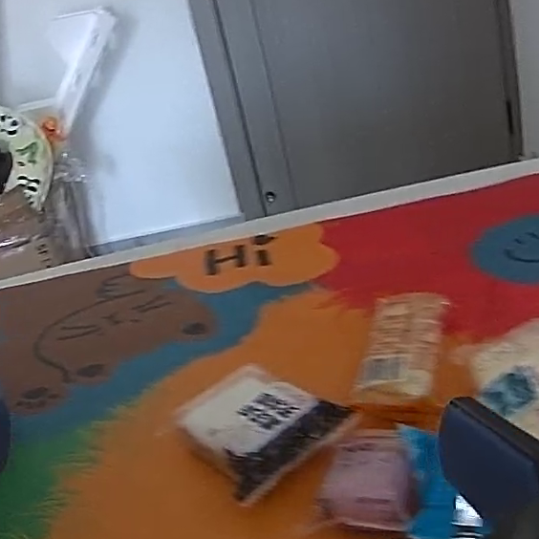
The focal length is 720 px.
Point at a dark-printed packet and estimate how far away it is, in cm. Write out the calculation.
Position in the image: (263, 434)
Endpoints: (210, 461), (304, 391)
Apparent size = sqrt((304 - 210)**2 + (461 - 391)**2) = 117 px
True size ~ 5.5 cm
Depth = focal length * true size / apparent size = 720 * 5.5 / 117 = 33.8 cm
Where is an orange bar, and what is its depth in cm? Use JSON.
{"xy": [406, 348], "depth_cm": 35.3}
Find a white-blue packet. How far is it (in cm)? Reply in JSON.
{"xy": [526, 381], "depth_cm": 29.5}
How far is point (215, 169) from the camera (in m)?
2.022
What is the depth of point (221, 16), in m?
1.839
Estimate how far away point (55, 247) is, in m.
1.834
